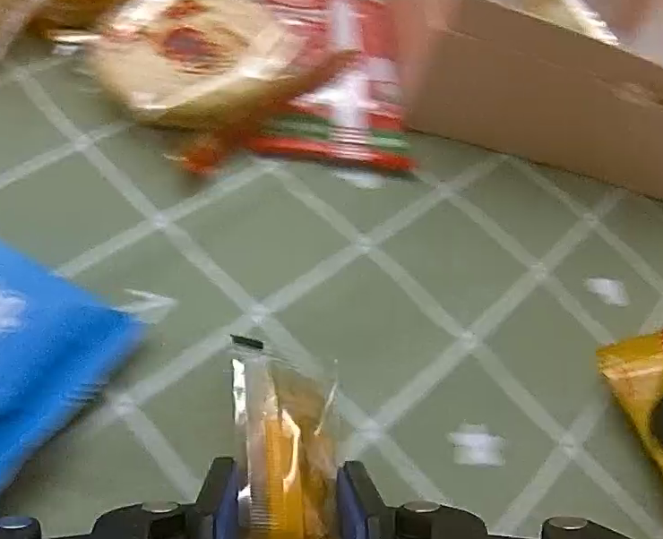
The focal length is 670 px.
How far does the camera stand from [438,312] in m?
0.22

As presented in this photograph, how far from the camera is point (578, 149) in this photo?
285 millimetres

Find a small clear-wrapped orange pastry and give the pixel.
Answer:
(290, 487)

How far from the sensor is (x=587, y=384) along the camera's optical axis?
22.0 centimetres

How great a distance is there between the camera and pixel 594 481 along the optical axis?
0.644ft

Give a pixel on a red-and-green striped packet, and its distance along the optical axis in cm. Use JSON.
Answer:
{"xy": [353, 93], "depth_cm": 27.3}

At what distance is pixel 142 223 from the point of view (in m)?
0.21

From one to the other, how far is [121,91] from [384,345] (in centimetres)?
13.2

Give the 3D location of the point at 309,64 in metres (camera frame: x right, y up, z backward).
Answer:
(-0.008, 0.079, -0.248)

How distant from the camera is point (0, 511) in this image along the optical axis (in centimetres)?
14.2

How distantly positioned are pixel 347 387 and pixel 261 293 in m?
0.04

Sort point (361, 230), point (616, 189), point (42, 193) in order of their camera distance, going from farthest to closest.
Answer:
point (616, 189) > point (361, 230) > point (42, 193)

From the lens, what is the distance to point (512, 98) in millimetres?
265

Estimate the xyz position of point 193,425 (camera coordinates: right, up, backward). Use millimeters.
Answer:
(-37, -42, -173)

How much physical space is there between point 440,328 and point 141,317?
9.5cm

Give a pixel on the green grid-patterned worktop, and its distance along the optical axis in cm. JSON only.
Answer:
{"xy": [371, 281], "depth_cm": 22.1}

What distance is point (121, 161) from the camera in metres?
0.23

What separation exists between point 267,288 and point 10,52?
160mm

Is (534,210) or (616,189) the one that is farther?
(616,189)

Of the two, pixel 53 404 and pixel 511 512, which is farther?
pixel 511 512
